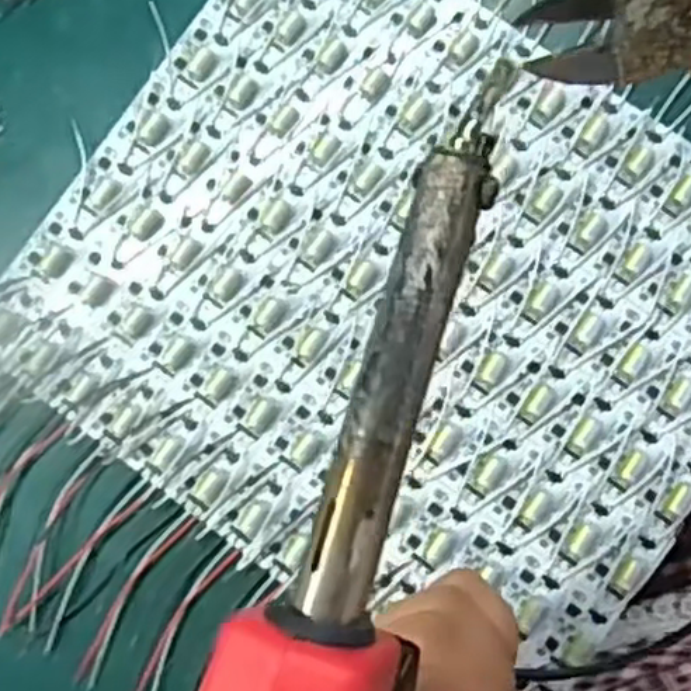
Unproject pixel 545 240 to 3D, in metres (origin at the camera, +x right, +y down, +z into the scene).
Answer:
(0.084, -0.044, 0.373)

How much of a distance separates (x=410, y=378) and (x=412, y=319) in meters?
0.010

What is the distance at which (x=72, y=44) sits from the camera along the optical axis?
422 millimetres

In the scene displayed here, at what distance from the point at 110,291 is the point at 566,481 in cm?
20.8

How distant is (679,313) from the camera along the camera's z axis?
361 mm

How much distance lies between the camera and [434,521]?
0.378 m

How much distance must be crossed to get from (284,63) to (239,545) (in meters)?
0.204

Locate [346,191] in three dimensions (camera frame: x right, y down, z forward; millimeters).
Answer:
(1, -66, 391)

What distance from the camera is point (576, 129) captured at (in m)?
0.372

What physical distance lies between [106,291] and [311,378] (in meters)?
0.096

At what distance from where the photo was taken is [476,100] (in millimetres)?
381

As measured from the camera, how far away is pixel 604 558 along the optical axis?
0.364 meters

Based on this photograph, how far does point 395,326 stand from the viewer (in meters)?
0.162

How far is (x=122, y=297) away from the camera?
16.08 inches

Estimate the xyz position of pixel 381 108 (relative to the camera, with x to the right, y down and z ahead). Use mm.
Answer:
(16, -102, 389)

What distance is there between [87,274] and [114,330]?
0.027 m

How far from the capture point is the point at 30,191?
1.383ft

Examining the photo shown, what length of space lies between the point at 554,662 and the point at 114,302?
0.234m
